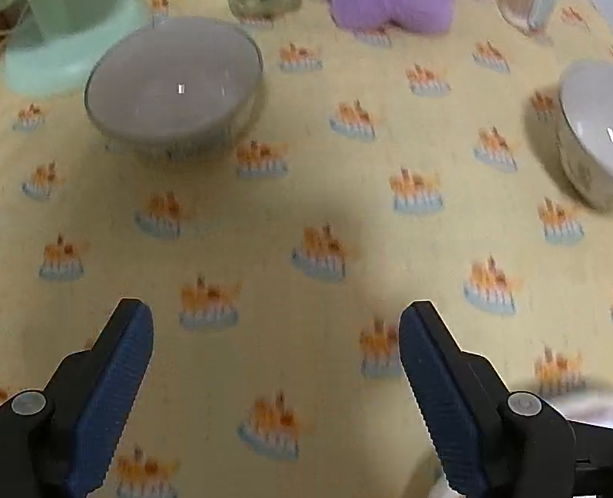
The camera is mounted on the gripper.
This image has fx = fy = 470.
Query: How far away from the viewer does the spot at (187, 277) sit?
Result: The camera is 0.303 meters from the spot at (187, 277).
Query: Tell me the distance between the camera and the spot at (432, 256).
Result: Maybe 0.309 meters.
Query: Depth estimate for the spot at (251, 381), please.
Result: Approximately 0.272 meters.
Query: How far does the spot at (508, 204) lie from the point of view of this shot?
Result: 0.327 meters or so.
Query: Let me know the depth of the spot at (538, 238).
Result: 0.313 meters from the camera.
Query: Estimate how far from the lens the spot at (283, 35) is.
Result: Maybe 0.414 meters.
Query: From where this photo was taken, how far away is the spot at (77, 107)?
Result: The camera is 0.376 meters from the spot at (77, 107).
